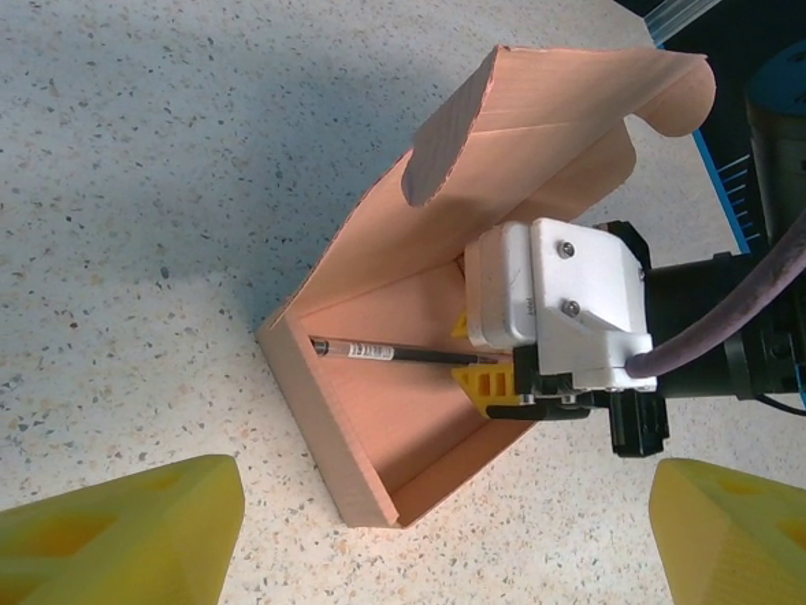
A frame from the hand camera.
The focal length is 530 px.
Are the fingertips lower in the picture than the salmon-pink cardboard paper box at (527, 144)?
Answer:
yes
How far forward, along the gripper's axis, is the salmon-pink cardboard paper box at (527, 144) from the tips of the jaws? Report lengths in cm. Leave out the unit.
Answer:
13.4
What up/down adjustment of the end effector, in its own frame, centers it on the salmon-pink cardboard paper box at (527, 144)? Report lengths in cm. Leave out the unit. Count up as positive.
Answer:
3.0
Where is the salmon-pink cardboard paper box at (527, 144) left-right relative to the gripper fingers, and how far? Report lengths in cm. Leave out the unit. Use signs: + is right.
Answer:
3.0
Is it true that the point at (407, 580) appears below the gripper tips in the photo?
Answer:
yes
